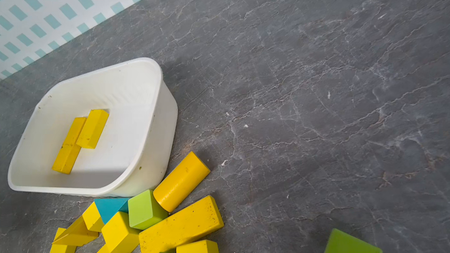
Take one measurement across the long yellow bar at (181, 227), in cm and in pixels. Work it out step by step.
Physical span ≈ 9.3 cm
Opposite edges: (140, 248), (218, 210)
Span in pixels = √((218 - 140)² + (248 - 210)²) = 87 px
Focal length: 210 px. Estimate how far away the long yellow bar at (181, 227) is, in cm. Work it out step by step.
Depth = focal length × physical span / span in pixels = 210 × 9.3 / 87 = 22.4 cm
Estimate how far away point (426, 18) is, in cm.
20.4
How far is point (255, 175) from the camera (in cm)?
21.8
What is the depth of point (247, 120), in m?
0.246
